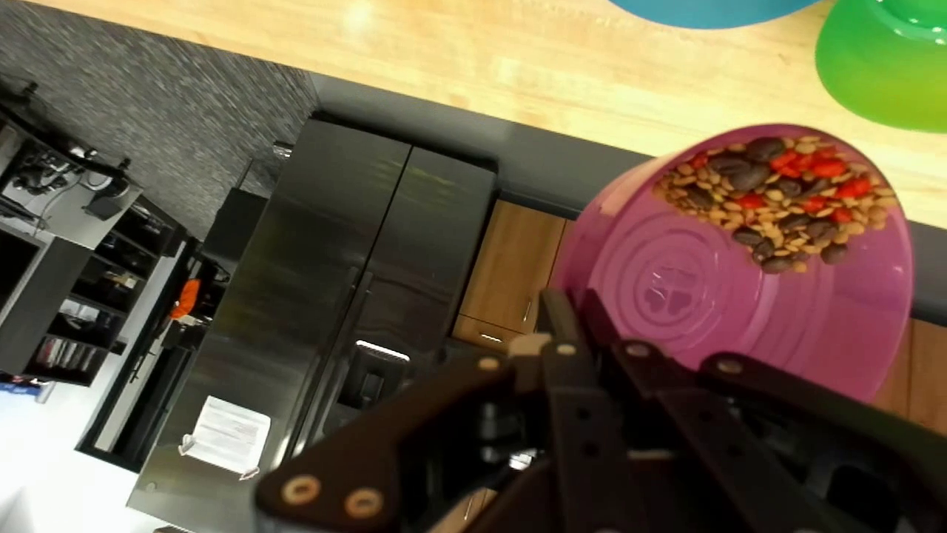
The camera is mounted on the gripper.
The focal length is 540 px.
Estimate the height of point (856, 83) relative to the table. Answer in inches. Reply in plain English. It's 1.4in up.
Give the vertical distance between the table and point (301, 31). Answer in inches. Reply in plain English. It's 0.0in up.
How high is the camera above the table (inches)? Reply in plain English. It's 9.0in up.
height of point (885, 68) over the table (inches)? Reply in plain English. It's 1.0in up.
